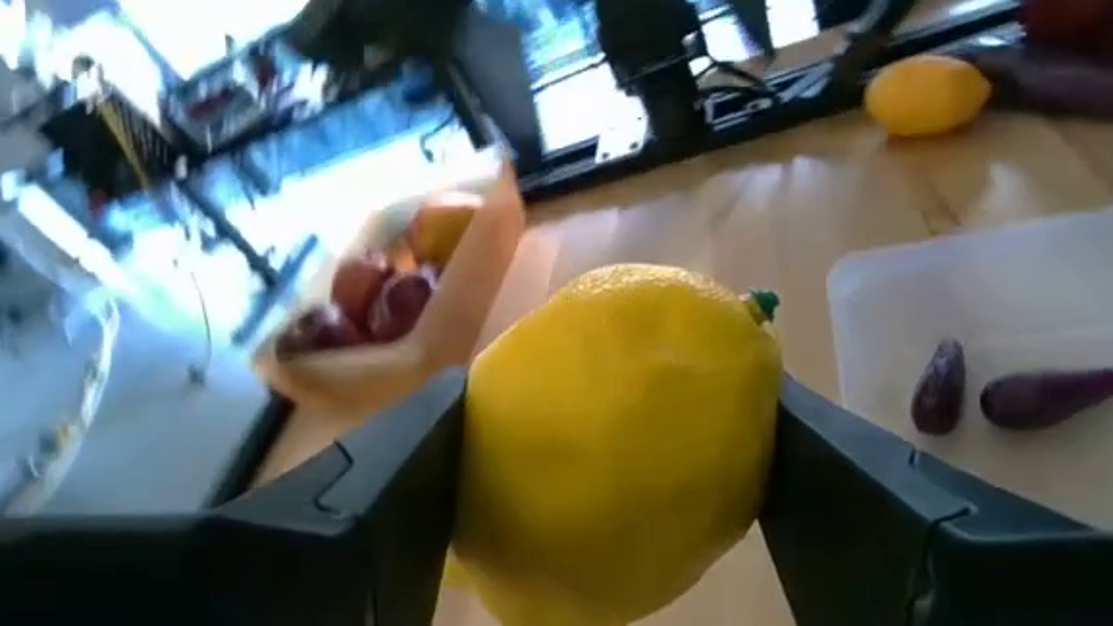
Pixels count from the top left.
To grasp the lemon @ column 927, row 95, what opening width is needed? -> 5.3 centimetres.
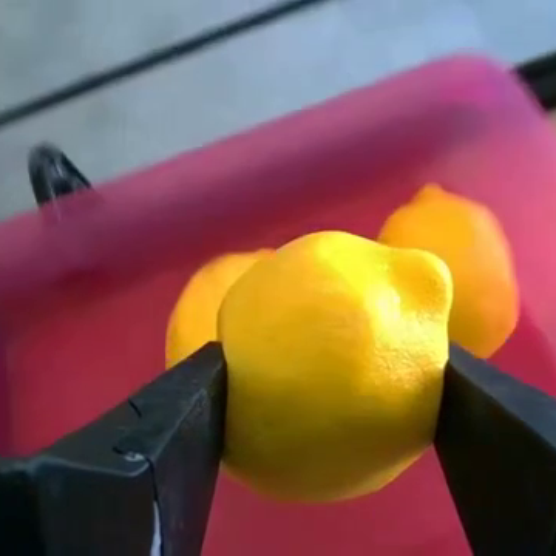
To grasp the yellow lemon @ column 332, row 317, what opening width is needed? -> 4.0 centimetres.
